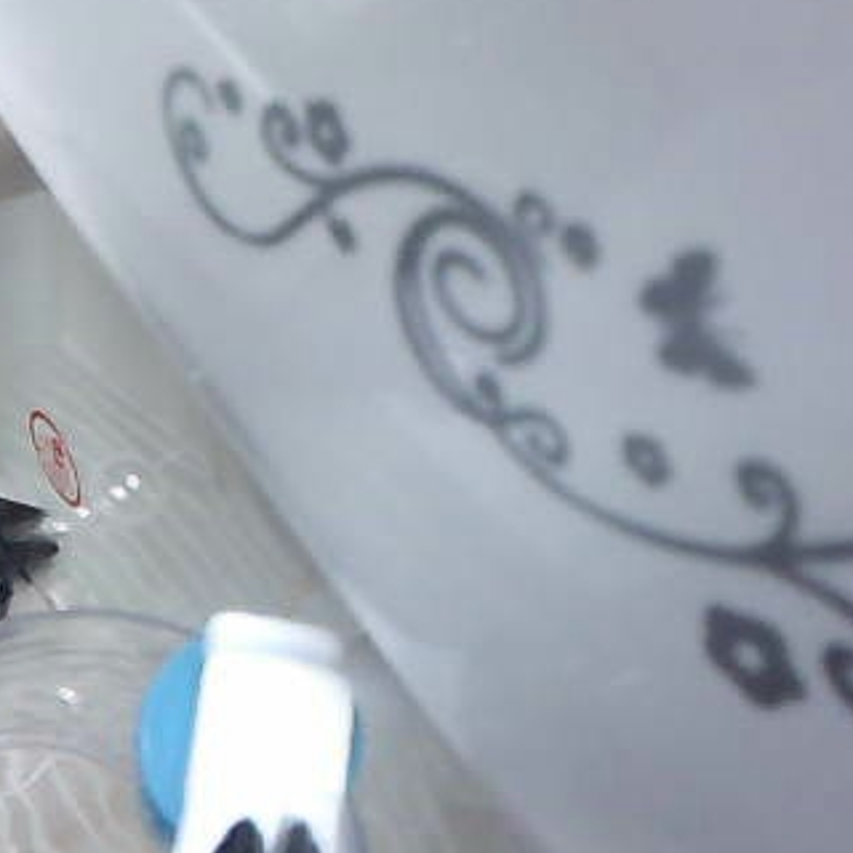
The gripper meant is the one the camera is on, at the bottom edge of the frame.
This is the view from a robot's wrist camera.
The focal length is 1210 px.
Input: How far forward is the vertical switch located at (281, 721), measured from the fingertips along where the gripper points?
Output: 0.7 in
